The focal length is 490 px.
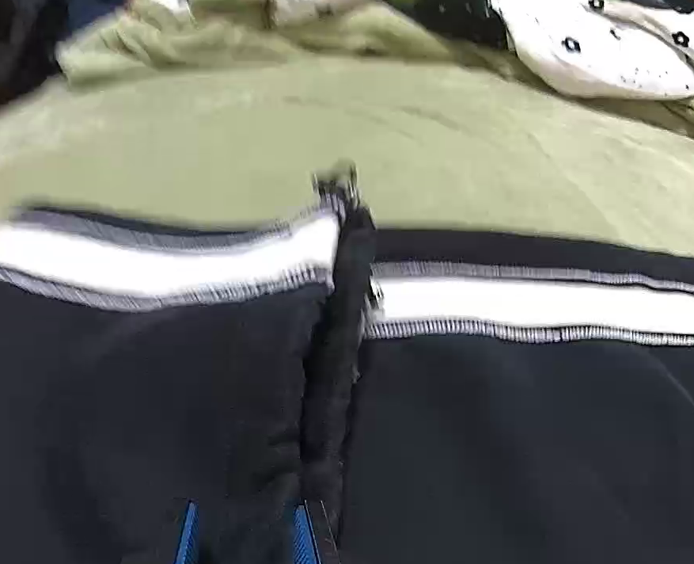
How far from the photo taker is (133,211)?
333 millimetres

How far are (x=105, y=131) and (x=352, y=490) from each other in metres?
0.521

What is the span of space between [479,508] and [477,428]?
0.033 m

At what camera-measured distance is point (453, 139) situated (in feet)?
1.385

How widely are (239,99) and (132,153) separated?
165 mm

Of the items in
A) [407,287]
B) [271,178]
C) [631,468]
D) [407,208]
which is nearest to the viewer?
[631,468]

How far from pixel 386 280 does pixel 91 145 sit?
0.409 m

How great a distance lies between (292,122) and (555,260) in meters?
0.300

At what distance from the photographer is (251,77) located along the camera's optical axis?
63.7 centimetres

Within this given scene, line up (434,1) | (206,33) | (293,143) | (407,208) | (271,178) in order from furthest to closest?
(206,33), (434,1), (293,143), (271,178), (407,208)

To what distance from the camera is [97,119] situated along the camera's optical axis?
0.569 meters

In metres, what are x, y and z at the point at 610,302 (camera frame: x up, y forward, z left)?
(-0.003, 0.227, -0.137)

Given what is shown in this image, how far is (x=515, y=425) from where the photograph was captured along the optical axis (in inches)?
6.72

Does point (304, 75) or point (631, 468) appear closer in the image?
point (631, 468)

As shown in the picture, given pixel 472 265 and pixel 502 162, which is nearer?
pixel 472 265

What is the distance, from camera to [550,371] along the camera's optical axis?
0.194m

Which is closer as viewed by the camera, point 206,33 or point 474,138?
point 474,138

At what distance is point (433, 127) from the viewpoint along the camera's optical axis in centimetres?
44.4

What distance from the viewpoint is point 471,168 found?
372 millimetres

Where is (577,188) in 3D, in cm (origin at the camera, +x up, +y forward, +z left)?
(8.3, 35.9, -18.6)

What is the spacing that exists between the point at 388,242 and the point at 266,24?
596mm

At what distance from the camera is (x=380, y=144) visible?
0.407 meters

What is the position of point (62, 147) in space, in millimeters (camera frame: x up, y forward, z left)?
(176, 493, 319)
